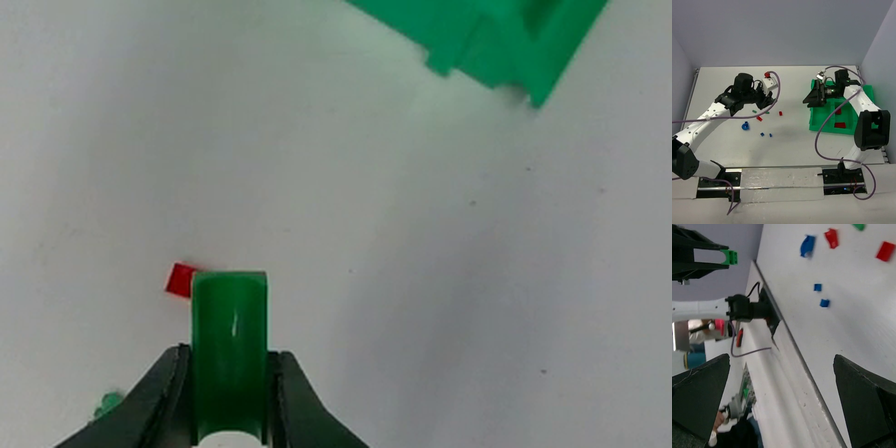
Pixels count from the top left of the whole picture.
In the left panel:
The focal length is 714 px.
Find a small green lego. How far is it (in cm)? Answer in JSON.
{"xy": [227, 334], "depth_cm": 14.7}
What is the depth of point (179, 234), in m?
0.377
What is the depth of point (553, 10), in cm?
35.0
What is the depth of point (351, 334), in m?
0.365
